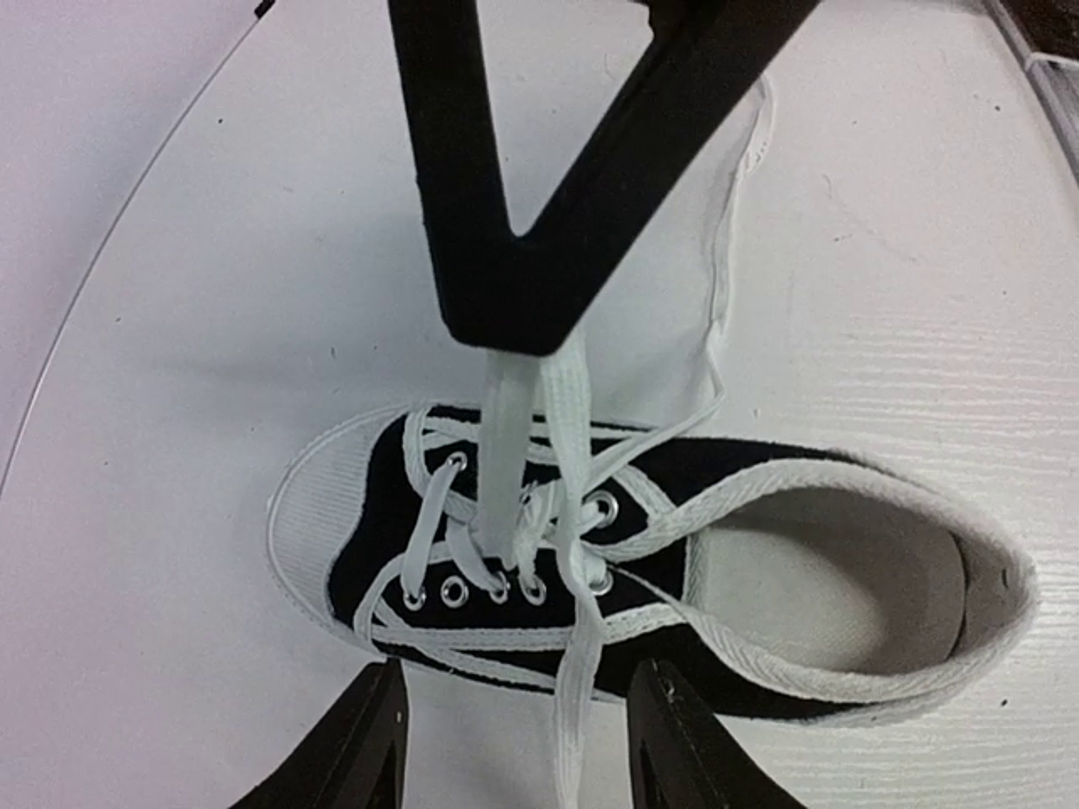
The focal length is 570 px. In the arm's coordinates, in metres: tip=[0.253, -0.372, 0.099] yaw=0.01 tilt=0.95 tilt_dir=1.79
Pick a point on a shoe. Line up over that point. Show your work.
Shoe: at (815, 585)
Going straight down, the gripper lands at: (567, 679)
Error right in the image ≈ 0.065 m
Error up in the image ≈ 0.019 m
Image right, in the arm's axes = (cos(yaw), sin(yaw)) = (cos(0.01), sin(0.01)) = (1.000, 0.010)
Image up, in the arm's axes = (-sin(yaw), cos(yaw)) = (-0.010, 1.000)
Move = error right × image right + error up × image up = 0.065 × (1.000, 0.010) + 0.019 × (-0.010, 1.000) = (0.065, 0.020) m
New position = tip + move = (0.253, -0.372) + (0.065, 0.020) = (0.318, -0.352) m
Distance to move = √(0.065² + 0.020²) = 0.068 m
Already lined up (within 0.02 m)? 0.068 ≥ 0.02, so no
